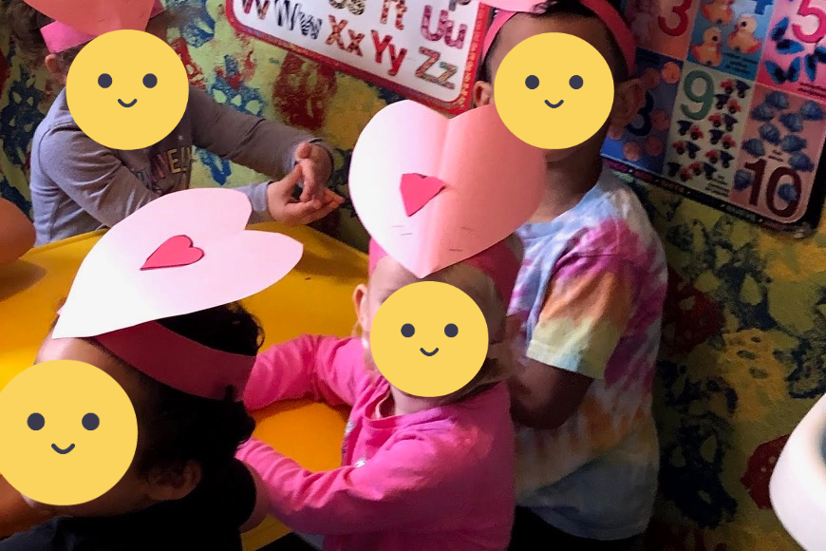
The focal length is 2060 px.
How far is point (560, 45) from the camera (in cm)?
206.2
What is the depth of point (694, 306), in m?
2.169
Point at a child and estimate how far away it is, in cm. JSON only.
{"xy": [583, 397], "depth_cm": 210.8}
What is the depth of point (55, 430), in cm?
156.2
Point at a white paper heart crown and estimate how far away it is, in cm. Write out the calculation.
Position in the image: (176, 284)
Endpoints: (101, 346), (249, 229)
Apparent size = √((249 − 101)² + (346 − 229)²) = 189 px
Real size ≈ 14.9 cm
Distance from the camera = focal length × real size / apparent size = 2060 × 14.9 / 189 = 162.4 cm
